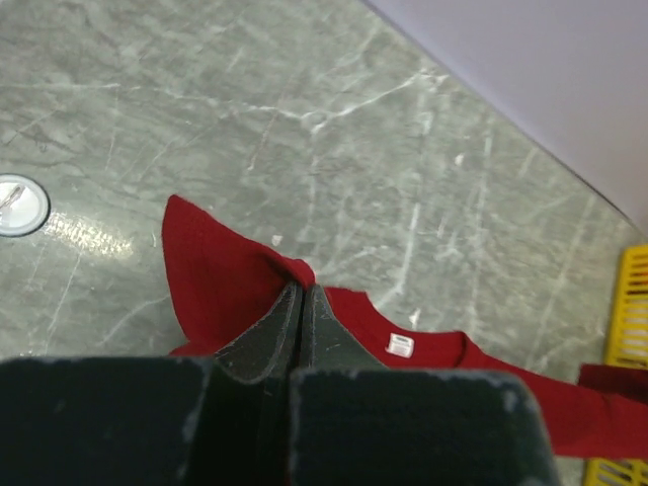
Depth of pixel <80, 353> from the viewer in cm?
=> Approximately 28.3cm.
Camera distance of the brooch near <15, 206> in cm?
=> Approximately 26.9cm.
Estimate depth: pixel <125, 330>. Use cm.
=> Approximately 29.7cm.
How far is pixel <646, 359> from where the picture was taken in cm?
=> Approximately 53.7cm.
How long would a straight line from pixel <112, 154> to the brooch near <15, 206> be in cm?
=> Approximately 7.3cm.
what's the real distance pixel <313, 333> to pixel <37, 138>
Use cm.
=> Approximately 28.8cm.
